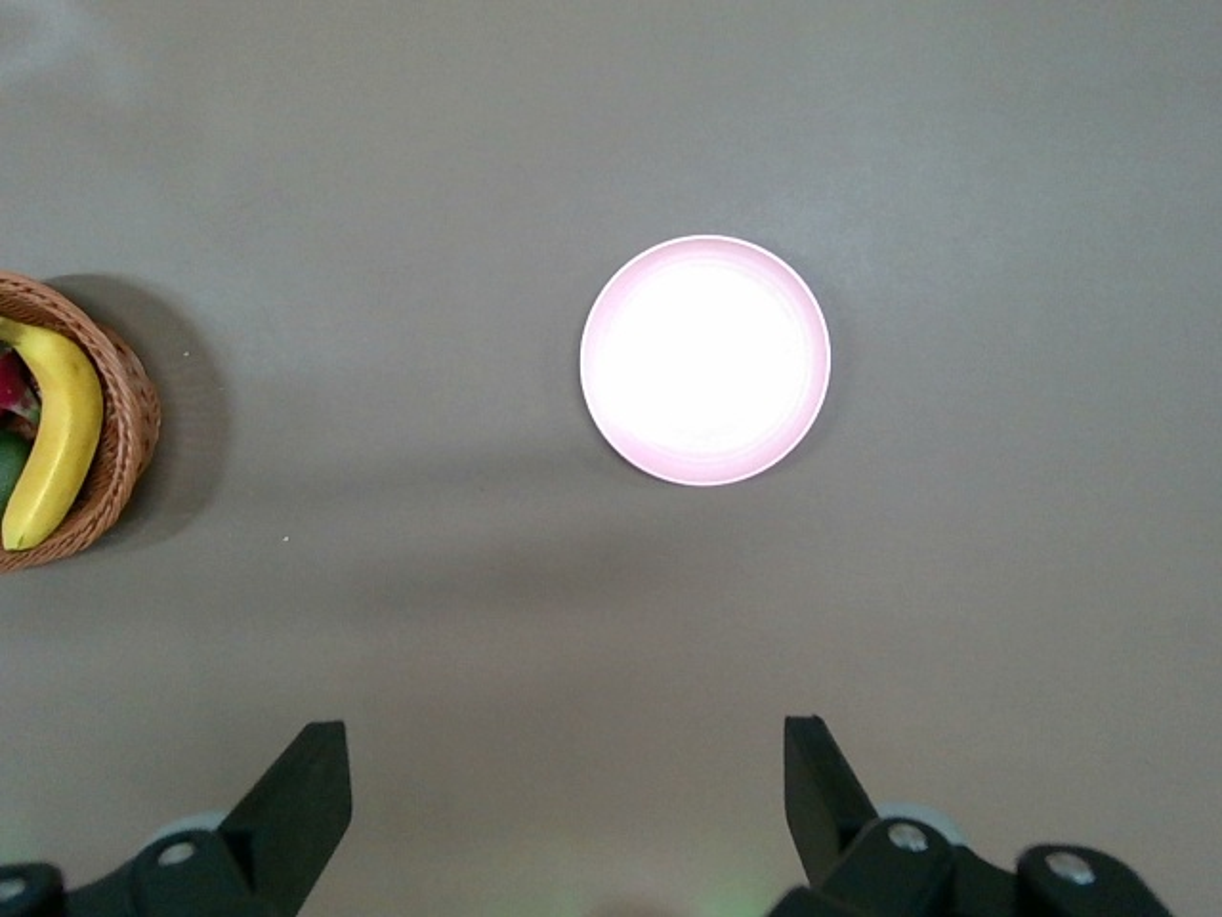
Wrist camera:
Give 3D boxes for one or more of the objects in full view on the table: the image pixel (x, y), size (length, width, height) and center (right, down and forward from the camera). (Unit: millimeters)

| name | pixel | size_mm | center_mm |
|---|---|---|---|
| pink white plate | [705, 360] | [192, 189, 19] | [75, -77, 596] |

